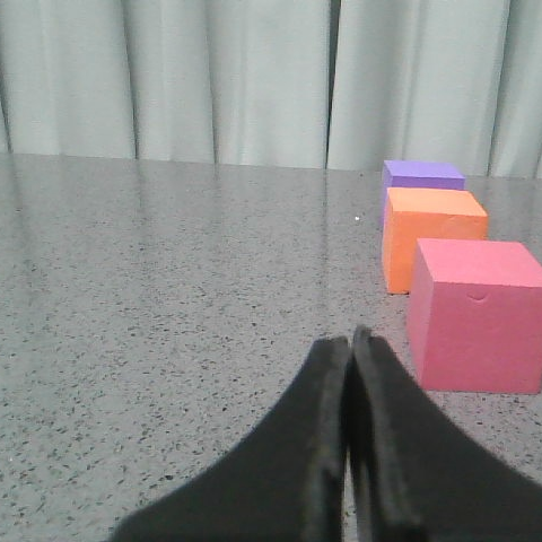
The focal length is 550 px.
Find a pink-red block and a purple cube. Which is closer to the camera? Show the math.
Pink-red block: pixel (481, 305), depth ≈ 26.1 cm
Purple cube: pixel (404, 174), depth ≈ 45.6 cm
Compare the depths: 26.1 < 45.6
Closer: pink-red block
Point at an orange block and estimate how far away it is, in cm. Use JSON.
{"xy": [419, 213], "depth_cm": 36.1}
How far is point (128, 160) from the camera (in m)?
0.70
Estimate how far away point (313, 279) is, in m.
0.40
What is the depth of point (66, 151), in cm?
70.2
